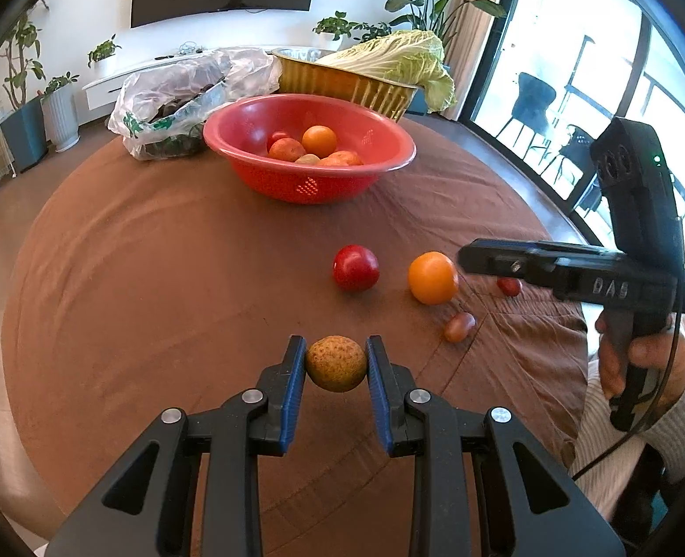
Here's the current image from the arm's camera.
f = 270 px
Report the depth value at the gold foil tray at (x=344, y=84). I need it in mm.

~273 millimeters

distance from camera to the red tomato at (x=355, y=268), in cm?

~16.6 centimeters

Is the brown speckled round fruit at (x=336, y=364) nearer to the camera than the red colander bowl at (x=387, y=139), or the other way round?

the brown speckled round fruit

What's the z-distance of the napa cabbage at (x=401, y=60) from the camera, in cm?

~26.6 centimeters

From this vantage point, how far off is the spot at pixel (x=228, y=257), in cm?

~17.9 centimeters

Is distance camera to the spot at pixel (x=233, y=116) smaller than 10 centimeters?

no

